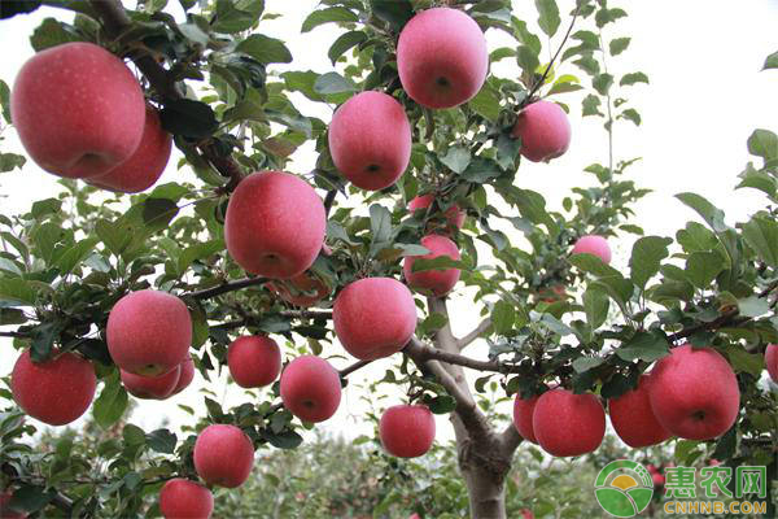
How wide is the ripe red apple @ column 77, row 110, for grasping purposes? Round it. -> Around 0.09 metres, I'd say.
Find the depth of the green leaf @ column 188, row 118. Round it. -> About 0.68 metres.
